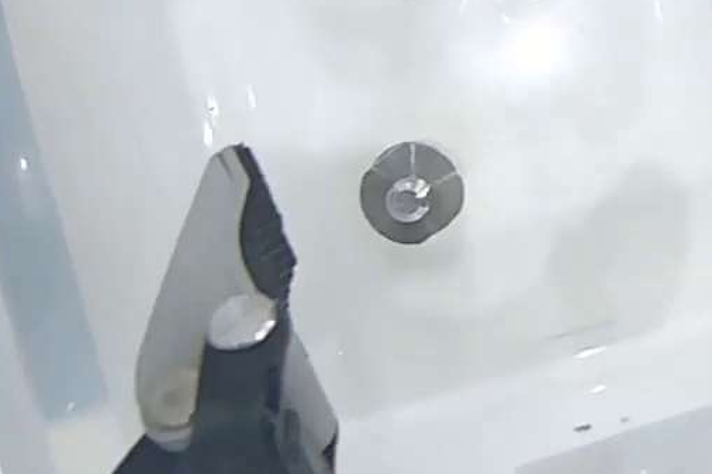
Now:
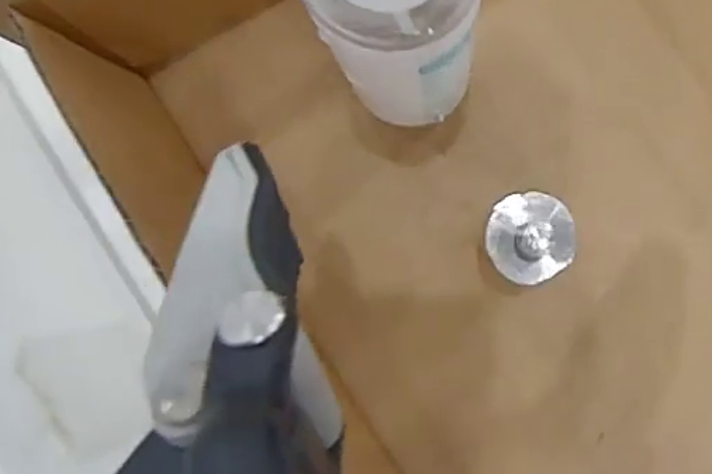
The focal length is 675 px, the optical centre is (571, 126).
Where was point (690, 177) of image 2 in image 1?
out of view
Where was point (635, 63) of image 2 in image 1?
out of view
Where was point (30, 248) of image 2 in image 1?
out of view
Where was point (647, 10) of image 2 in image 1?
out of view
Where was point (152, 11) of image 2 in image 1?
out of view
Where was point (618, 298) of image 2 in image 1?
out of view
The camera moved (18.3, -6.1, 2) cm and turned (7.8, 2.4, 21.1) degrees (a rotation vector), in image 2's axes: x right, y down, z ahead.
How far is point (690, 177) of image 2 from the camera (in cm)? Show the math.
Same point in image 1: out of view, so can't triangulate
Depth by eye ≈ 23.4 cm
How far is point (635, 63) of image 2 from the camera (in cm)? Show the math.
Same point in image 1: out of view, so can't triangulate
Depth by eye ≈ 23.8 cm
